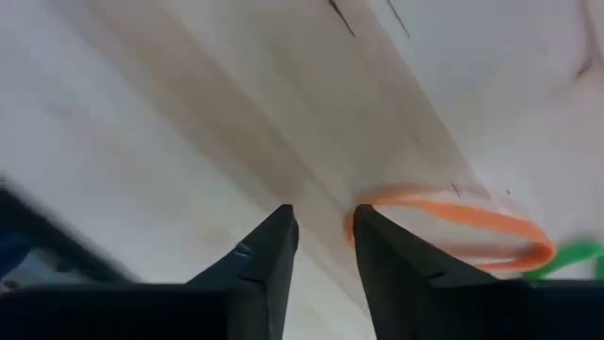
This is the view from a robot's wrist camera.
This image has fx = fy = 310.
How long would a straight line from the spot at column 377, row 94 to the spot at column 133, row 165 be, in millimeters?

About 89 millimeters.

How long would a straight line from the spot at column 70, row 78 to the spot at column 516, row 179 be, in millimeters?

About 154 millimeters.

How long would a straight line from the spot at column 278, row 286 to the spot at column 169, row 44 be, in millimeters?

About 76 millimeters.

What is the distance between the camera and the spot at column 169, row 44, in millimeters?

The spot at column 169, row 44 sits about 93 millimeters away.

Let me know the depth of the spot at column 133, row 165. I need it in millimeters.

Looks like 111 millimeters.

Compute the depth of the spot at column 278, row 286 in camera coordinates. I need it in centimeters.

About 6.9 centimeters from the camera.

